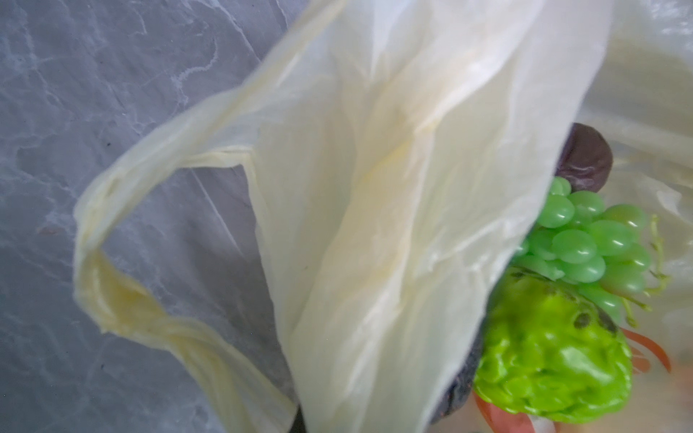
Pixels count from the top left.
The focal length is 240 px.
* **point (146,413) depth estimate (inches):** 4.1
* **closest between point (258,21) and point (158,240):** point (158,240)
* **Euclidean point (535,329)–point (146,413) (inches):** 6.6
* **point (613,302) distance from viewpoint (inches):** 5.3
* **point (158,240) ↔ point (133,63) distance (inches):** 3.9
* **point (613,302) to point (161,112) dist (inches):** 10.8
* **closer one (point (535,329), point (161,112)):** point (535,329)
